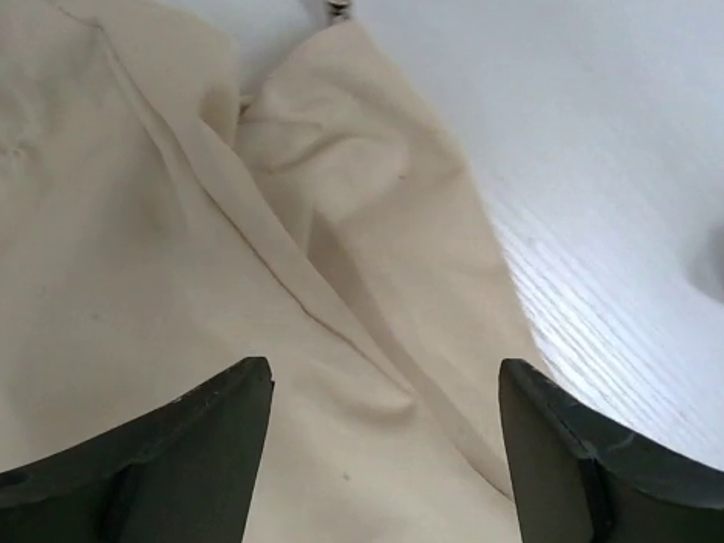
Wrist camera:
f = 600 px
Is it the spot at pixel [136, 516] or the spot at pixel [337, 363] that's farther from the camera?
The spot at pixel [337, 363]
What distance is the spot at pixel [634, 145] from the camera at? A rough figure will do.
23 cm
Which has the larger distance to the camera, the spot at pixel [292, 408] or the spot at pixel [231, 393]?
The spot at pixel [292, 408]
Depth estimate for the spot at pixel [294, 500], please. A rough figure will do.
24 cm
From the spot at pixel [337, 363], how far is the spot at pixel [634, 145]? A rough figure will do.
14 cm
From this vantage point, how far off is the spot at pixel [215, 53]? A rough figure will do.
22 cm
